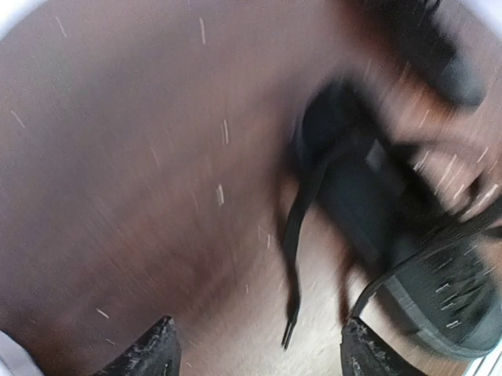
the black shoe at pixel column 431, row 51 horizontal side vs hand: right
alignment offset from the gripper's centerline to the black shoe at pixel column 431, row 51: 0.167 m to the right, 0.136 m up
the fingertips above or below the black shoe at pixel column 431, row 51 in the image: below
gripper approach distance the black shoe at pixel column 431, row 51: 0.172 m
